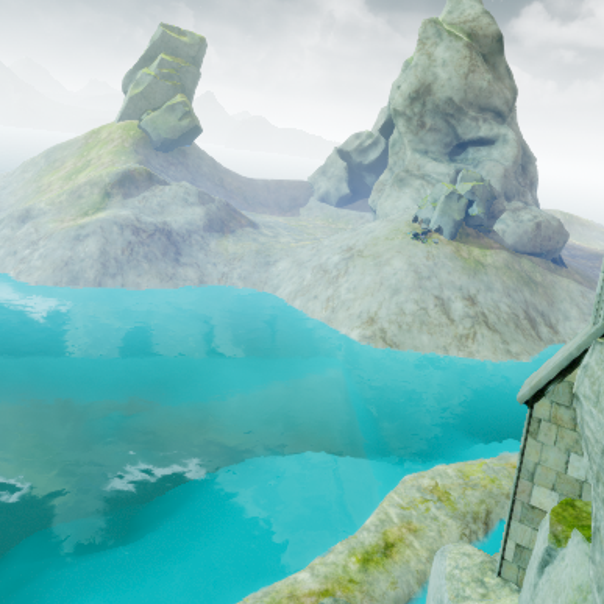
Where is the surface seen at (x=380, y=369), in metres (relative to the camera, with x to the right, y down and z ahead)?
(5.18, 4.13, 33.02)

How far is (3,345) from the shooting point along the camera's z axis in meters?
36.1

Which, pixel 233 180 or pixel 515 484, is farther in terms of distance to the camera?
pixel 233 180

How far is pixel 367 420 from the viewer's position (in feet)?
102

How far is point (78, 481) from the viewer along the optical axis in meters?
28.5

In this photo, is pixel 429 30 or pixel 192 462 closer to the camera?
pixel 192 462

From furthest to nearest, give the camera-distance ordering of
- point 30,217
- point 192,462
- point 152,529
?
point 30,217 → point 192,462 → point 152,529

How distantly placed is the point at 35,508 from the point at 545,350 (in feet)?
107

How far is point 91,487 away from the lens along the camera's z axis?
27.8 meters

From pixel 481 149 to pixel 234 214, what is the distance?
26.6 m

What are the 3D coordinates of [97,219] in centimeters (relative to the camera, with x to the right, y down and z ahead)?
(-1696, -727, 4346)

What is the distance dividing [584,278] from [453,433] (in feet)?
85.8

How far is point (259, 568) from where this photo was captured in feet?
59.5

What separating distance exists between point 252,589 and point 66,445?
1780 centimetres

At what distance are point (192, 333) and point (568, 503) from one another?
107ft

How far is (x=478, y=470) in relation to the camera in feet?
70.8

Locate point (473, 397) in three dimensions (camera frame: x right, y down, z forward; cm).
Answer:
(1115, 594, 3241)

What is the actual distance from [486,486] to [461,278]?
19869 millimetres

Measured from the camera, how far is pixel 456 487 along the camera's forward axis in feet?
67.2

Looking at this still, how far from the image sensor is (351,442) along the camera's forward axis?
99.8ft

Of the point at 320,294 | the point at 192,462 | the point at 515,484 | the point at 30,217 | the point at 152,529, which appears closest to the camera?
the point at 515,484

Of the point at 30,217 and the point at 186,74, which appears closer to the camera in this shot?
the point at 30,217

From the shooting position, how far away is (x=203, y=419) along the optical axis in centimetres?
3235
